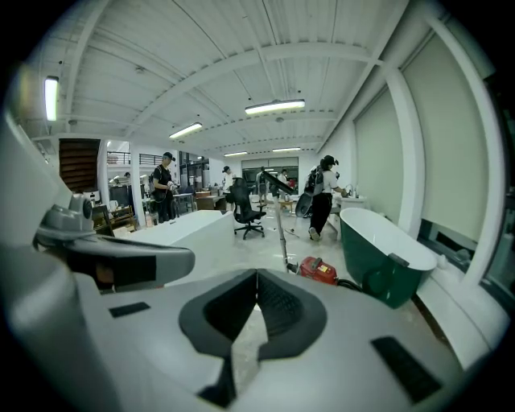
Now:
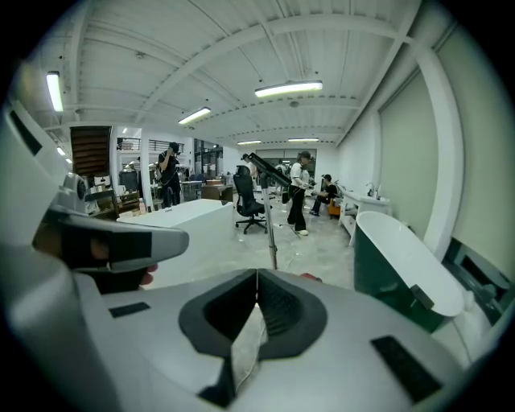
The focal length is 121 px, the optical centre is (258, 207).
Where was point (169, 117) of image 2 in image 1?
[159, 131]
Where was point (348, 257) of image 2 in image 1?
[337, 248]
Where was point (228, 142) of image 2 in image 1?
[215, 154]
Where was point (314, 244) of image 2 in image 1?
[307, 241]
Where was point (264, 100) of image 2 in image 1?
[251, 115]
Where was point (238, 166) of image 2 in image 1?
[235, 178]
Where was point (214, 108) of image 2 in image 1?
[205, 123]
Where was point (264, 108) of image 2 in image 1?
[251, 122]
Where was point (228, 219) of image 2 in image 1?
[229, 227]
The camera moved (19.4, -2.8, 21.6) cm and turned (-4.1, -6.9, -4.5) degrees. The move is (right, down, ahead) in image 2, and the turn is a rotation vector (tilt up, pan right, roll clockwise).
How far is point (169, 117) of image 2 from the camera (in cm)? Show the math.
In image 1: (159, 131)
Lens distortion: too large to triangulate
Depth ≈ 263.1 cm
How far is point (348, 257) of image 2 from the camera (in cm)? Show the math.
In image 1: (337, 248)
Lens distortion: too large to triangulate
Depth ≈ 139.3 cm
